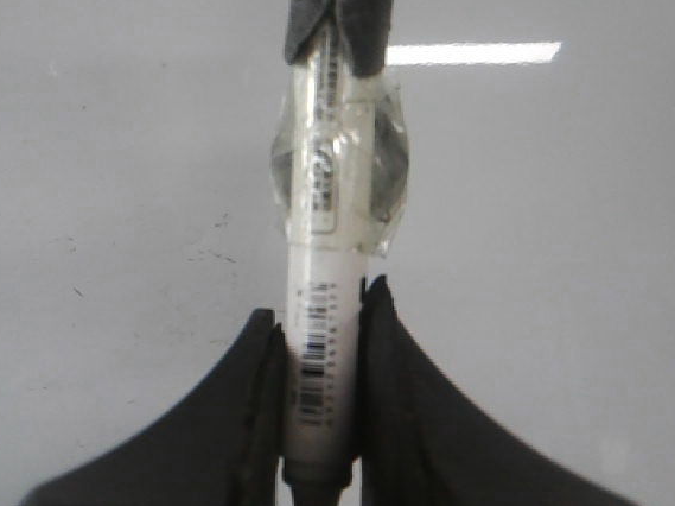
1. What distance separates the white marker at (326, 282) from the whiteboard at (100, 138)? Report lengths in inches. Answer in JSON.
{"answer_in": 5.7}
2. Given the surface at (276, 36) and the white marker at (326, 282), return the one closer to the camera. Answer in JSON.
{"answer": "white marker at (326, 282)"}
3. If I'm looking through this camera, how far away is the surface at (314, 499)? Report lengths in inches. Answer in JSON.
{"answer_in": 4.1}
